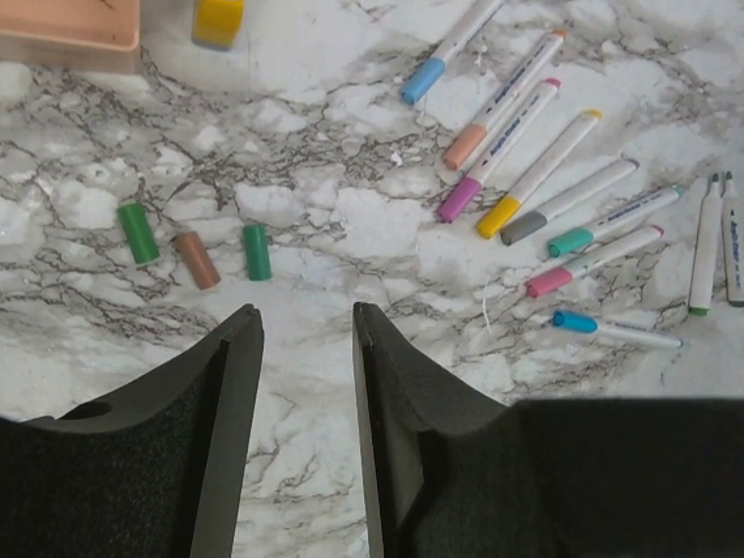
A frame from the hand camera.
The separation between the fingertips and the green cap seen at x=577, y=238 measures 27 centimeters.
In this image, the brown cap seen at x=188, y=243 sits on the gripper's left.
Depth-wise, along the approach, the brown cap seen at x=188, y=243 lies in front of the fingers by 9 centimeters.
